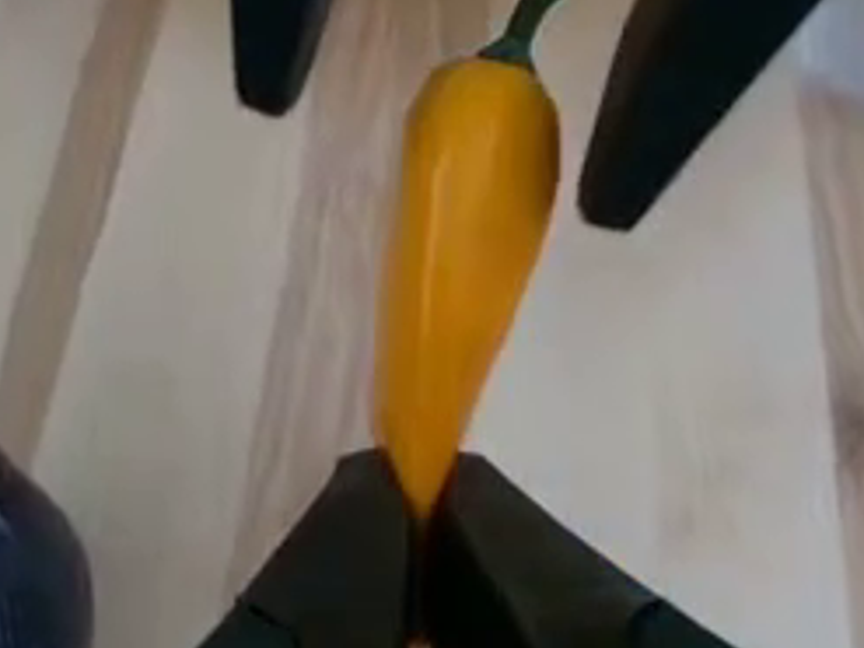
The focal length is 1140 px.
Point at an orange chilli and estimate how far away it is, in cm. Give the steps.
Pixel: (463, 236)
Endpoints: (392, 230), (541, 252)
Apparent size = √((541 - 392)² + (252 - 230)²) = 151 px
Real size ≈ 1.3 cm
Distance = focal length × real size / apparent size = 1140 × 1.3 / 151 = 9.8 cm
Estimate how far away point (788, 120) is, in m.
0.314
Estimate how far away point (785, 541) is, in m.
0.250
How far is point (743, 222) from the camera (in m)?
0.293
